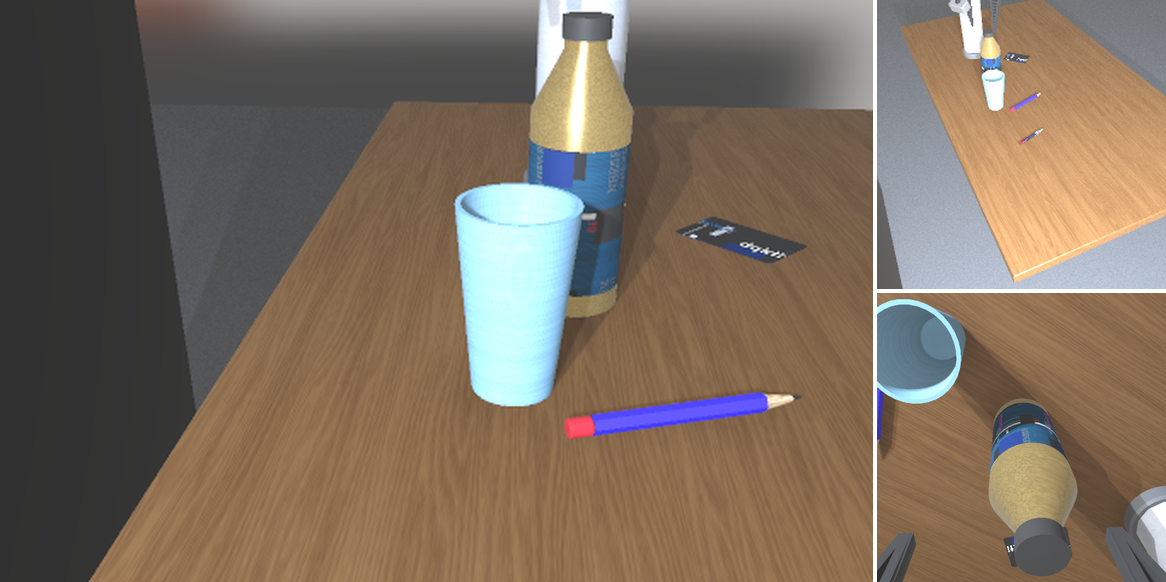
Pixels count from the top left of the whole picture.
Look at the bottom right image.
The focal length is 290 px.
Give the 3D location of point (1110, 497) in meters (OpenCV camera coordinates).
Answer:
(0.111, 0.075, 0.372)

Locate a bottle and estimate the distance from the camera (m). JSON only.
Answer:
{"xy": [1032, 486], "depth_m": 0.179}

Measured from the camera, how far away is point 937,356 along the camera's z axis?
284 millimetres

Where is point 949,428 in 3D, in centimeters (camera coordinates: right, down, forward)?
(-8.2, -1.1, 32.1)

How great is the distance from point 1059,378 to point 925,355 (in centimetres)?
13.8

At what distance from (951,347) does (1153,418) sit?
9.09 inches

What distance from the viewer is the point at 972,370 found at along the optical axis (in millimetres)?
296

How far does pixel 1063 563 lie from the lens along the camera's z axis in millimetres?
159

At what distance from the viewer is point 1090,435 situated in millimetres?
335

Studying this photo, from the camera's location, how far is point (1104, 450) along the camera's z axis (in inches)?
13.55

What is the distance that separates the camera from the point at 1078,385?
1.018 feet

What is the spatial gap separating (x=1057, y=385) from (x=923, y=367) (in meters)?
0.139

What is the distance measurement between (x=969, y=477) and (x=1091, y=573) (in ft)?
0.766

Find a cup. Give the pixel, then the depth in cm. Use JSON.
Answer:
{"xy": [912, 350], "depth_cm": 25.3}

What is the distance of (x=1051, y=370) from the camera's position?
30.1 cm

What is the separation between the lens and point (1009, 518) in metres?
0.180
